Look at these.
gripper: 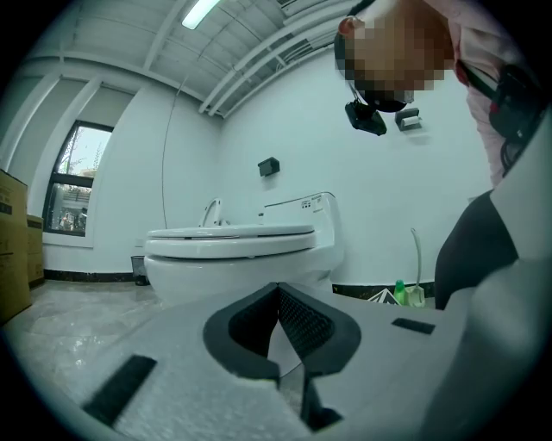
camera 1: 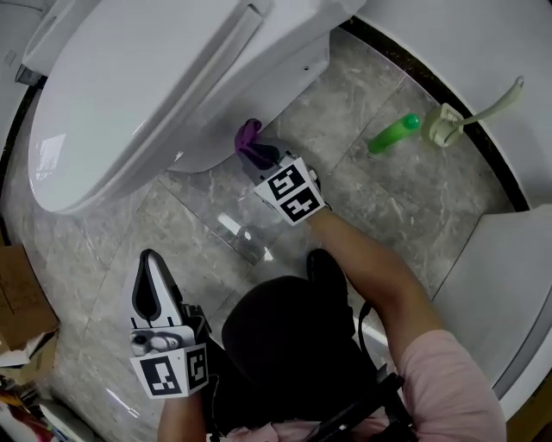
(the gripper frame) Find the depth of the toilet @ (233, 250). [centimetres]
about 17.7 centimeters
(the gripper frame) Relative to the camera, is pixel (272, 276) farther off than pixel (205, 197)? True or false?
false
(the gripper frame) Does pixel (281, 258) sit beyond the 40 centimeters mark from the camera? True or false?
false
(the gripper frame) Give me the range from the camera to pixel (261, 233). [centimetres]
about 20.6 centimeters
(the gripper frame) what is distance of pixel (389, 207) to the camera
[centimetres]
about 62.3 centimeters
